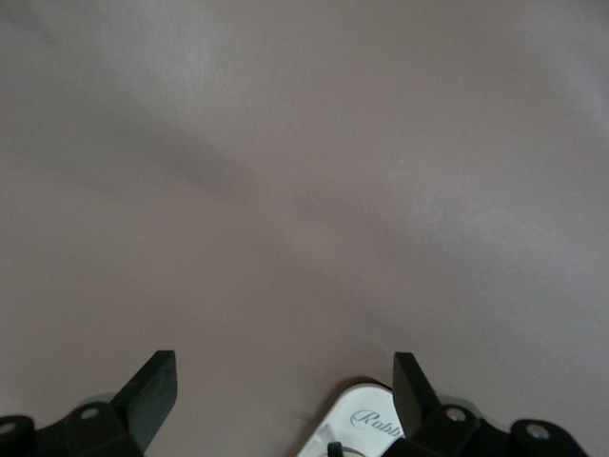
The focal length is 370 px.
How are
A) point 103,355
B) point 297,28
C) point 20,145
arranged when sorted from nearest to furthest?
point 297,28 < point 20,145 < point 103,355

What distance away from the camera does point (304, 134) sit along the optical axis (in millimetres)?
332

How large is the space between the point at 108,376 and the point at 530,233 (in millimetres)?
458

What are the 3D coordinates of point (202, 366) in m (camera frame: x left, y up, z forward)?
(0.112, -0.141, 0.389)

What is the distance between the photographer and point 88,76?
1.045 ft

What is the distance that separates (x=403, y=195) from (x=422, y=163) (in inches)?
1.34

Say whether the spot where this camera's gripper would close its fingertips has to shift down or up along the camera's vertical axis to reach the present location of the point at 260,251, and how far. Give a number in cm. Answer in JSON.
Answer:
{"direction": "up", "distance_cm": 4.4}

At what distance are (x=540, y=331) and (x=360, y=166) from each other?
259 mm

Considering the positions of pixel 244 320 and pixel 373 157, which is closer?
pixel 373 157

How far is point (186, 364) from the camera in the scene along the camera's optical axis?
0.388m

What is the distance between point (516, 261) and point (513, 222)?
4.1cm

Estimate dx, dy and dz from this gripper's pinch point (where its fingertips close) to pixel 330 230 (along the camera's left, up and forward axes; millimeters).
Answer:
(-32, 64, 190)

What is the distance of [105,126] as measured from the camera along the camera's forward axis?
0.329 meters

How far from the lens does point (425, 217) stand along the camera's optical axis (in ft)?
1.154

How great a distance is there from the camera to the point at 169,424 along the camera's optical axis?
1.333 feet

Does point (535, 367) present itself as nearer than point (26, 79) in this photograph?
No

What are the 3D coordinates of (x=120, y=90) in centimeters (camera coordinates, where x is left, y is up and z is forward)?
(16.5, 12.4, 32.2)

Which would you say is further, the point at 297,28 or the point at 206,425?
the point at 206,425

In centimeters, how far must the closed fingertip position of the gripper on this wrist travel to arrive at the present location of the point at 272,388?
25.7

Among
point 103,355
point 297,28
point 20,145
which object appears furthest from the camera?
point 103,355

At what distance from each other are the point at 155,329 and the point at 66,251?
115 millimetres

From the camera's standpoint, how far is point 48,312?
1.220 ft

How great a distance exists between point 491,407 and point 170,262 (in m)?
0.378

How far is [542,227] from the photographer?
0.355m

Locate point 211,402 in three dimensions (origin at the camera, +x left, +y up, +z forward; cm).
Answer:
(10.5, -18.5, 40.0)

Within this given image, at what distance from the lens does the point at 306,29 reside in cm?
31.1

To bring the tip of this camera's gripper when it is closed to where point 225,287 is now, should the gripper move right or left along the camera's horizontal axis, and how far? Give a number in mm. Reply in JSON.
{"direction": "left", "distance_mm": 71}
